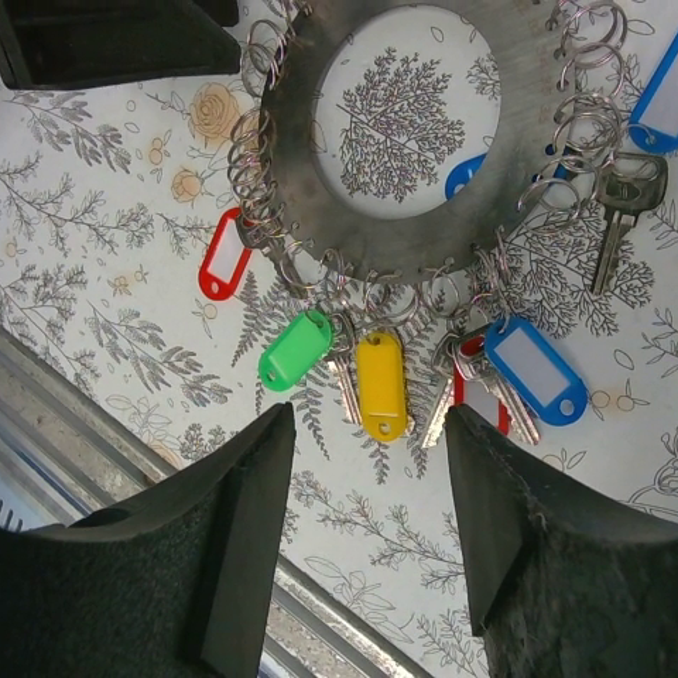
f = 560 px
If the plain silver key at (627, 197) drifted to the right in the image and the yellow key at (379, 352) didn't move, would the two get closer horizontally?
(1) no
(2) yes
1
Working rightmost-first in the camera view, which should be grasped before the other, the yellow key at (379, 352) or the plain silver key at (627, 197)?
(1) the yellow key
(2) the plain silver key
2
